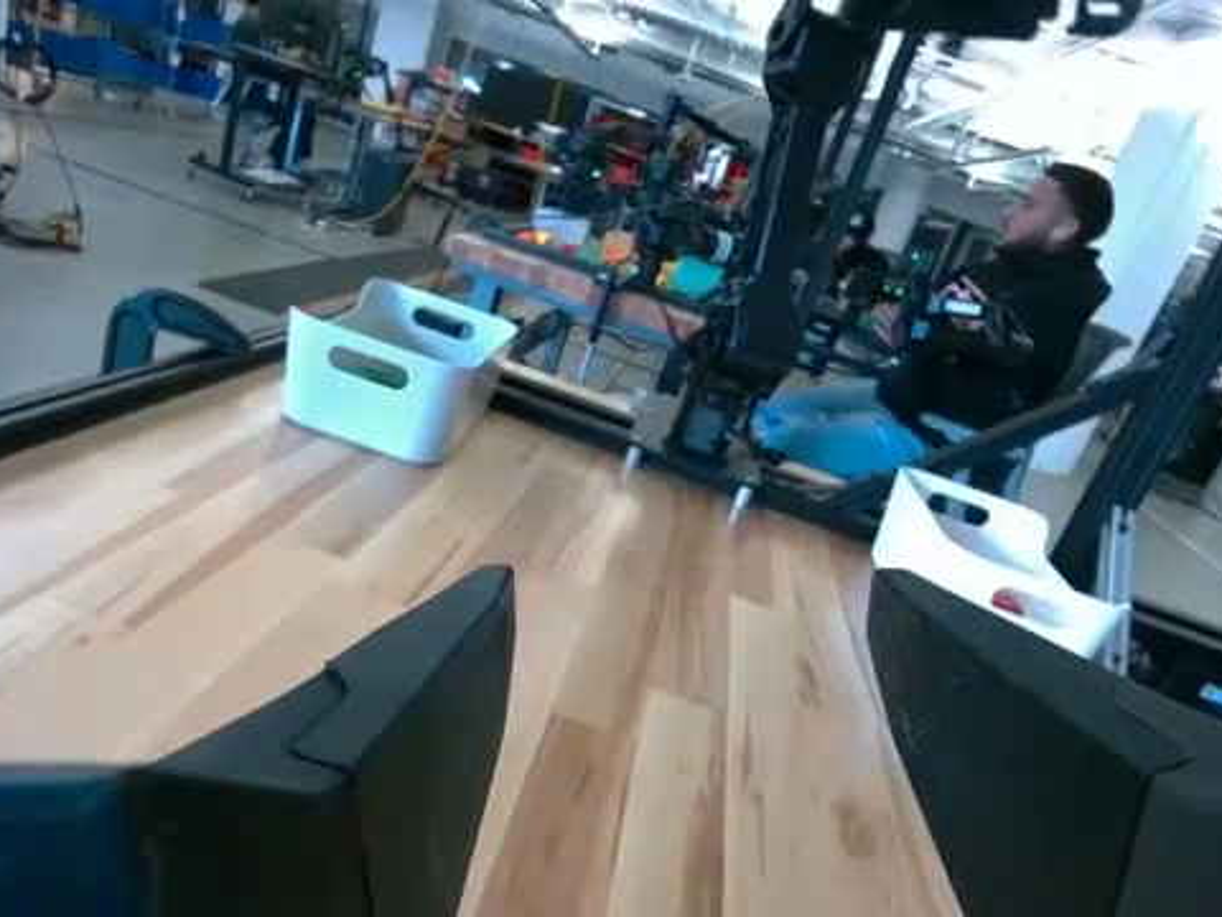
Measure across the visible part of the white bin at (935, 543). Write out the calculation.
Physical span ≈ 19.5 cm
Opposite edges: (886, 509), (1126, 613)
Apparent span = √((1126 − 886)² + (613 − 509)²) = 262 px
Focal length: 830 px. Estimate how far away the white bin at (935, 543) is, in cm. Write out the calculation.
Depth = focal length × physical span ÷ apparent span = 830 × 19.5 ÷ 262 = 61.8 cm
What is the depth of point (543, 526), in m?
0.582
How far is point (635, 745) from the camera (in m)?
0.392
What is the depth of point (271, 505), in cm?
48.2
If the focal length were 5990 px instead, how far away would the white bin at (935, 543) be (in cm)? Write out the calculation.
Depth = focal length × physical span ÷ apparent span = 5990 × 19.5 ÷ 262 = 445.8 cm
